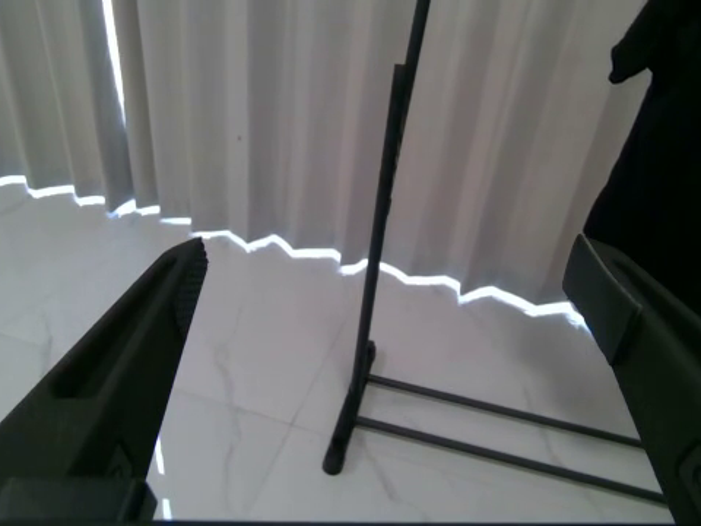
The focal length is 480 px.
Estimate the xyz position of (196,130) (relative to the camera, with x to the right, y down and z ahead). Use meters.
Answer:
(-0.508, -0.438, 1.572)

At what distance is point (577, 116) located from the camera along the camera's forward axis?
1.301 m

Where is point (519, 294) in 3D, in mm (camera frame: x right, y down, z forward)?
(563, 105, 1579)

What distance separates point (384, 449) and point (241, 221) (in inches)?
38.25

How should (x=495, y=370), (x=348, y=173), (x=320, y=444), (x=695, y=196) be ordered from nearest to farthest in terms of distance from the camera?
(x=695, y=196) < (x=320, y=444) < (x=495, y=370) < (x=348, y=173)

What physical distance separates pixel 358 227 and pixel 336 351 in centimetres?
47.6

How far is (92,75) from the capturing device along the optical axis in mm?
1584

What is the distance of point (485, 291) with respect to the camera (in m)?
1.592

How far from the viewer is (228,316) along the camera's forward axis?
53.70 inches

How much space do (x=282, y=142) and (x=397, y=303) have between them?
64.6cm

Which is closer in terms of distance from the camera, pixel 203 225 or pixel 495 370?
pixel 495 370

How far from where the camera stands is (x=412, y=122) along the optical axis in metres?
1.416

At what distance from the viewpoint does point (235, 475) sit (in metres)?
0.951

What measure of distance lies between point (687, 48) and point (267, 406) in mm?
1050

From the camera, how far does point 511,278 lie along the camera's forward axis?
5.165ft

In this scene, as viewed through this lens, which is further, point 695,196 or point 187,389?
point 187,389

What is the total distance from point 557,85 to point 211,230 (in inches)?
48.11

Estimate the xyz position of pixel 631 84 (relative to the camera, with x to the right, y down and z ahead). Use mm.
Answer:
(737, -468, 1232)

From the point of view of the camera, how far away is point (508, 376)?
4.201 ft

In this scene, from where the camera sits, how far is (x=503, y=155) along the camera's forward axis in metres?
1.392

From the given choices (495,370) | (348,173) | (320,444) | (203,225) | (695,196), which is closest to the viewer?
(695,196)

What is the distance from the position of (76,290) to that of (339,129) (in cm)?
91.9

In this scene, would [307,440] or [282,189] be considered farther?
[282,189]
